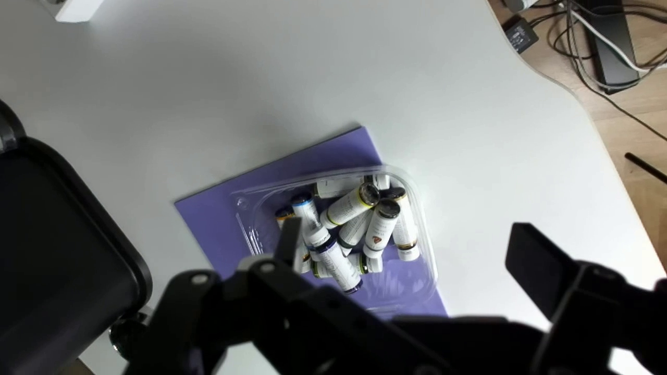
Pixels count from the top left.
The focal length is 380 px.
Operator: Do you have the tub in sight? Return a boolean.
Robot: True
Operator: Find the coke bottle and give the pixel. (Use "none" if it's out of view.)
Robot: none
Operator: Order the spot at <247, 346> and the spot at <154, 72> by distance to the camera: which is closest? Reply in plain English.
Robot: I'd say the spot at <154, 72>.
